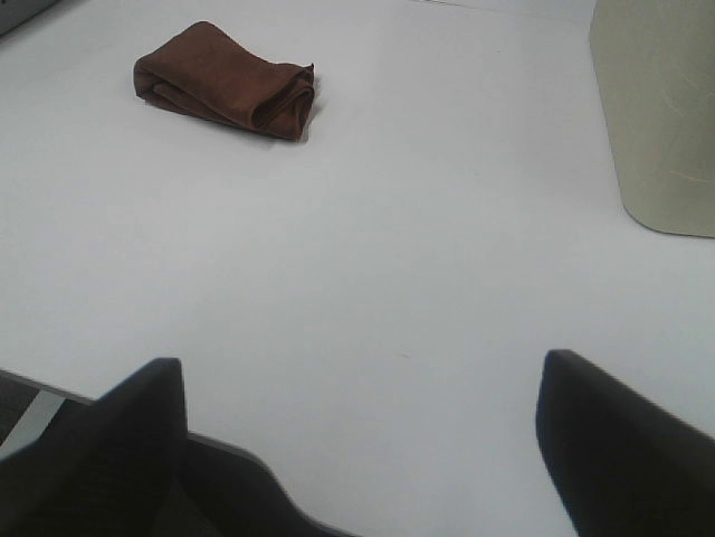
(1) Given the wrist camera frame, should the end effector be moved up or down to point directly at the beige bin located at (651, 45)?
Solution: up
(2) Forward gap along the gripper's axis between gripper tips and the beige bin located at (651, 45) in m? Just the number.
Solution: 0.342
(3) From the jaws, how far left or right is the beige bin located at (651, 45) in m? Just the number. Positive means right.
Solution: 0.226
